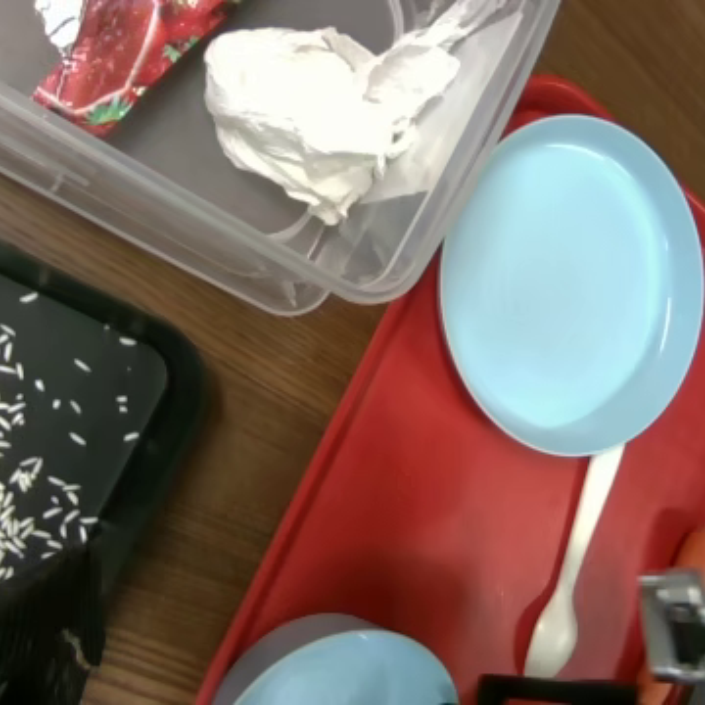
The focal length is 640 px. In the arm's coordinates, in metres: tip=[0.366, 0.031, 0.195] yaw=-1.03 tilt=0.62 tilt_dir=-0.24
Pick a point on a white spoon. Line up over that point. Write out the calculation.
White spoon: pixel (553, 645)
Where the gripper would land: (205, 416)
Gap right in the image ≈ 0.191 m
Gap up in the image ≈ -0.143 m
Image right, in the arm's axes = (cos(yaw), sin(yaw)) = (cos(-1.03), sin(-1.03)) = (0.515, -0.857)
Image up, in the arm's axes = (-sin(yaw), cos(yaw)) = (0.857, 0.515)
Move = gap right * image right + gap up * image up = 0.191 * (0.515, -0.857) + (-0.143) * (0.857, 0.515) = (-0.024, -0.237) m
Target = tip + move = (0.366, 0.031) + (-0.024, -0.237) = (0.342, -0.206) m
Length of the move = sqrt((-0.024)^2 + (-0.237)^2) = 0.238 m
Lined up to begin with (within 0.02 m)? 0.238 >= 0.02, so no
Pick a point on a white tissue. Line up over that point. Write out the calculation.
White tissue: pixel (318, 104)
Where the gripper would land: (205, 416)
Gap right in the image ≈ 0.033 m
Gap up in the image ≈ 0.123 m
Image right, in the arm's axes = (cos(yaw), sin(yaw)) = (cos(-1.03), sin(-1.03)) = (0.515, -0.857)
Image up, in the arm's axes = (-sin(yaw), cos(yaw)) = (0.857, 0.515)
Move = gap right * image right + gap up * image up = 0.033 * (0.515, -0.857) + 0.123 * (0.857, 0.515) = (0.122, 0.035) m
Target = tip + move = (0.366, 0.031) + (0.122, 0.035) = (0.488, 0.066) m
Length of the move = sqrt(0.122^2 + 0.035^2) = 0.127 m
Lined up to begin with (within 0.02 m)? 0.127 >= 0.02, so no
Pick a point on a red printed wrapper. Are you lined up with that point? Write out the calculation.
Red printed wrapper: pixel (138, 32)
Where the gripper would land: (205, 416)
Gap right in the image ≈ -0.028 m
Gap up in the image ≈ 0.153 m
Image right, in the arm's axes = (cos(yaw), sin(yaw)) = (cos(-1.03), sin(-1.03)) = (0.515, -0.857)
Image up, in the arm's axes = (-sin(yaw), cos(yaw)) = (0.857, 0.515)
Move = gap right * image right + gap up * image up = -0.028 * (0.515, -0.857) + 0.153 * (0.857, 0.515) = (0.117, 0.103) m
Target = tip + move = (0.366, 0.031) + (0.117, 0.103) = (0.483, 0.134) m
Length of the move = sqrt(0.117^2 + 0.103^2) = 0.156 m
Lined up (within 0.02 m)? 0.156 >= 0.02, so no
